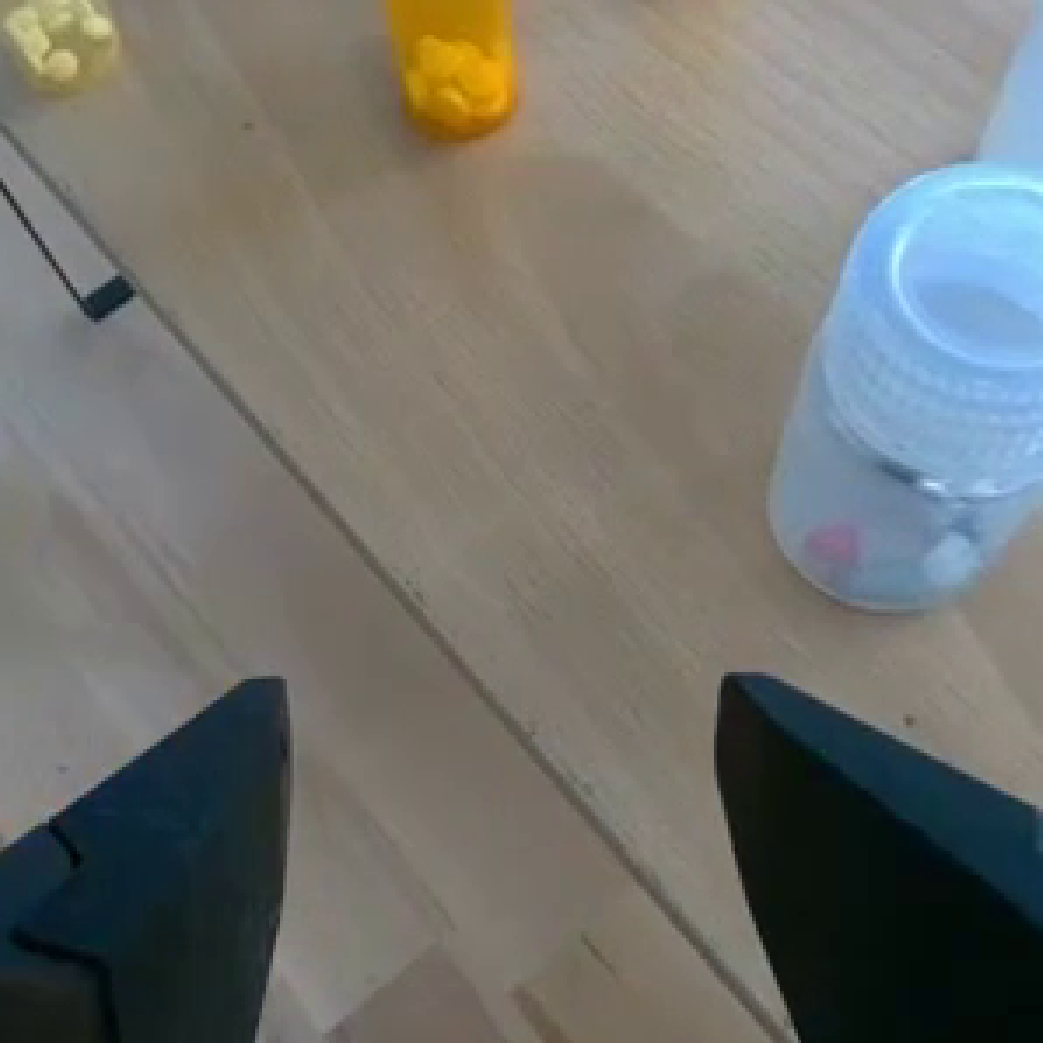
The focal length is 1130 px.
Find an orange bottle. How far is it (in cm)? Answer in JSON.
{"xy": [446, 8], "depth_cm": 19.4}
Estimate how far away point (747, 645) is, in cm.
16.9
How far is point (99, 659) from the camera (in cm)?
34.7
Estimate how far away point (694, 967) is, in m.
0.288
